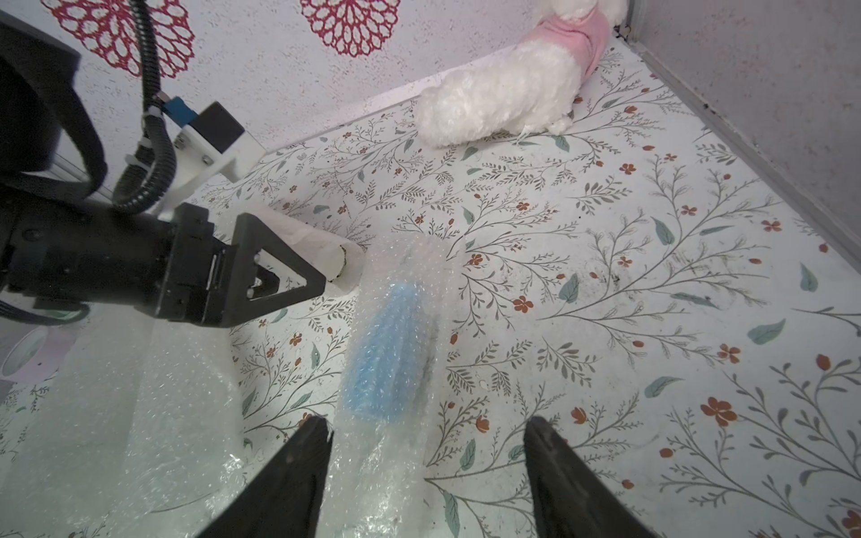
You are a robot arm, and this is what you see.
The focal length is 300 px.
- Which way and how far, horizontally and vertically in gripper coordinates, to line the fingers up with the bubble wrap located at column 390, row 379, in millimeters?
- left by 36 mm, down by 127 mm
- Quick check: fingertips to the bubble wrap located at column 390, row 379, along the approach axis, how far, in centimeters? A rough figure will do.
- 14 cm
